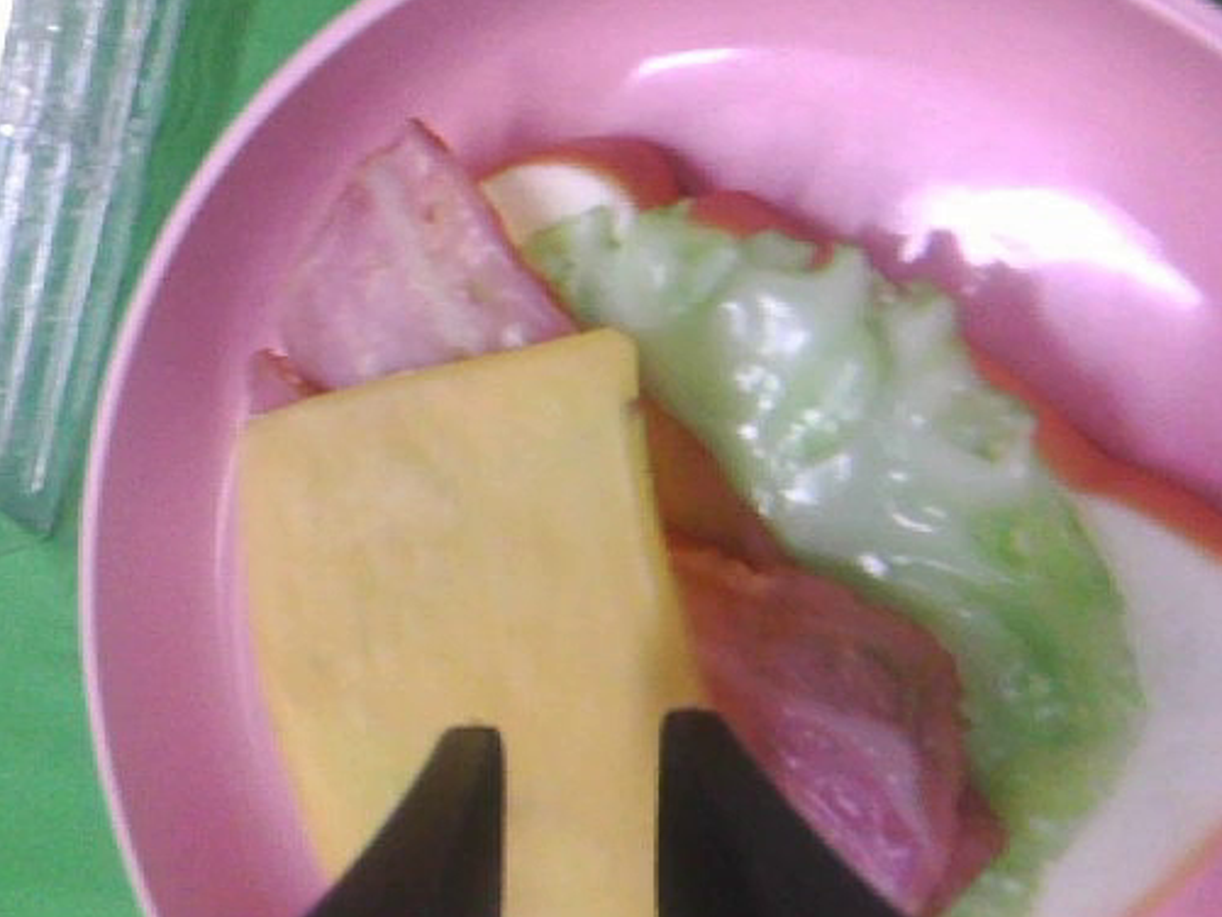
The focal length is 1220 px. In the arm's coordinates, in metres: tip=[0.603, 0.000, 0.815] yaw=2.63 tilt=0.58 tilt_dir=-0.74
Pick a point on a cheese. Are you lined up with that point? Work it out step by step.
Cheese: at (454, 542)
Spot straight below the gripper: (702, 699)
Gap right in the image ~ -0.034 m
Gap up in the image ~ 0.015 m
Image right, in the arm's axes = (cos(yaw), sin(yaw)) = (cos(2.63), sin(2.63)) = (-0.872, 0.490)
Image up, in the arm's axes = (-sin(yaw), cos(yaw)) = (-0.490, -0.872)
Move = gap right * image right + gap up * image up = -0.034 * (-0.872, 0.490) + 0.015 * (-0.490, -0.872) = (0.022, -0.030) m
Goal = tip + move = (0.603, 0.000) + (0.022, -0.030) = (0.625, -0.030) m
Distance to move = sqrt(0.022**2 + (-0.030)**2) = 0.037 m
Lined up (within 0.02 m)? 0.037 >= 0.02, so no
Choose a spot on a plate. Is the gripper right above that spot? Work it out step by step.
Plate: at (1052, 135)
Spot straight below the gripper: (702, 699)
Gap right in the image ~ 0.027 m
Gap up in the image ~ 0.066 m
Image right, in the arm's axes = (cos(yaw), sin(yaw)) = (cos(2.63), sin(2.63)) = (-0.872, 0.490)
Image up, in the arm's axes = (-sin(yaw), cos(yaw)) = (-0.490, -0.872)
Move = gap right * image right + gap up * image up = 0.027 * (-0.872, 0.490) + 0.066 * (-0.490, -0.872) = (-0.056, -0.044) m
Goal = tip + move = (0.603, 0.000) + (-0.056, -0.044) = (0.547, -0.044) m
Distance to move = sqrt((-0.056)**2 + (-0.044)**2) = 0.071 m
Lined up (within 0.02 m)? 0.071 >= 0.02, so no
